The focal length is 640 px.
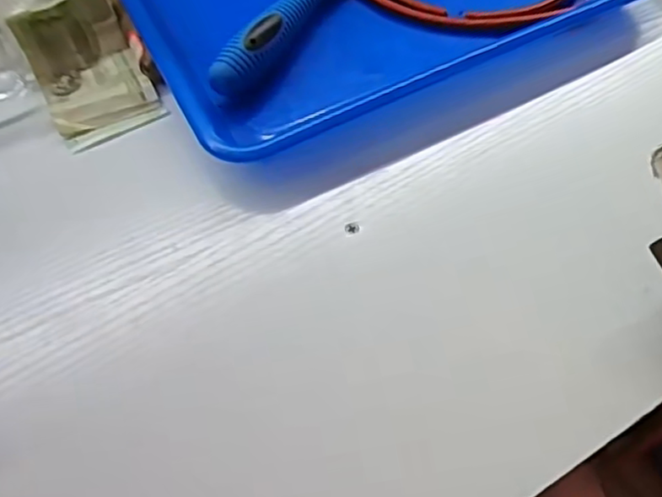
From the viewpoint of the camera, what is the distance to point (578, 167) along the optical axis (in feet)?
1.27

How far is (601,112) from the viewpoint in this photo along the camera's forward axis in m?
0.39

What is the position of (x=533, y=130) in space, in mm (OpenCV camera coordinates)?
(128, -75, 392)

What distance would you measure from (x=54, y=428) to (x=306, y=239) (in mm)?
170

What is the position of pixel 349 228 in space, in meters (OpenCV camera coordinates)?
(0.012, -0.012, 0.364)

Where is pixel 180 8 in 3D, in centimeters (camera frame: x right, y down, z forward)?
(-11.4, -18.6, 51.3)

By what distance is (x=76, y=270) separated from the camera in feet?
1.70

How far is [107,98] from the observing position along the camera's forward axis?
0.43 m

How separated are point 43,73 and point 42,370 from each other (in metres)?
0.22

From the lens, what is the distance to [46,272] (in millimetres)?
492

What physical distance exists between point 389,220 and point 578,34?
22.5 cm

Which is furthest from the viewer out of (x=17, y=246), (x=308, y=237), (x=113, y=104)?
(x=17, y=246)

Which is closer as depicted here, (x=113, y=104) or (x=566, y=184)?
(x=566, y=184)

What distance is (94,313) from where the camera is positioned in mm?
363

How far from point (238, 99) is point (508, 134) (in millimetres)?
170

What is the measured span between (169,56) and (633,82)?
299 millimetres

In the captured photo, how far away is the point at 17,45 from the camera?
17.56 inches

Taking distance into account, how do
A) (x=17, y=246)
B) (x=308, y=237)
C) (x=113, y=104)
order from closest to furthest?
(x=308, y=237)
(x=113, y=104)
(x=17, y=246)

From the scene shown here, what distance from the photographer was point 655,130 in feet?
1.26

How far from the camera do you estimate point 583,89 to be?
0.40 metres

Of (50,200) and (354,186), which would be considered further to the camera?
(50,200)

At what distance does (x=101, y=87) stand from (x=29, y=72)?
52 mm

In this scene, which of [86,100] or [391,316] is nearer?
[391,316]
